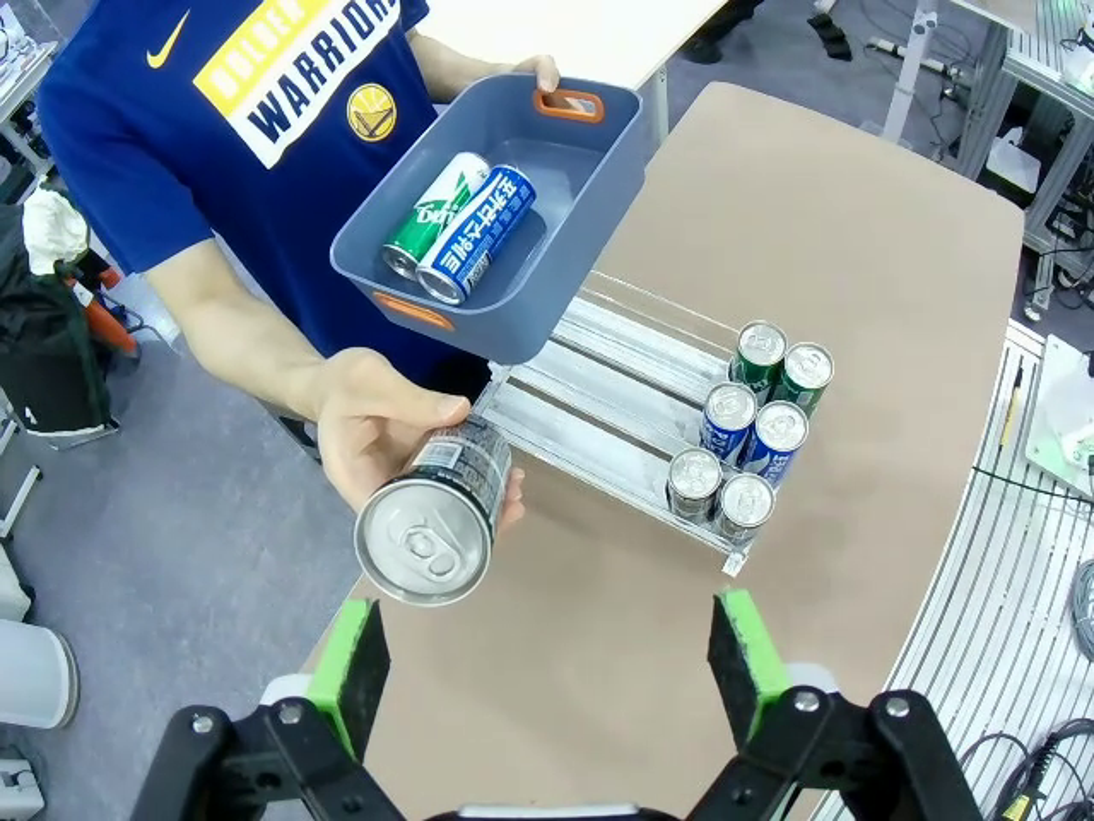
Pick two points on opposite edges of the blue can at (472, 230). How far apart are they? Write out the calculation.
Real size ≈ 4.9 cm
Edges: (455, 218), (498, 248)
Size in the image = sqrt((498 - 455)^2 + (248 - 218)^2) = 52 px
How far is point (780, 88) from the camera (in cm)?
213.3
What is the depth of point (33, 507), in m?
1.886
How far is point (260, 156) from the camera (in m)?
0.514
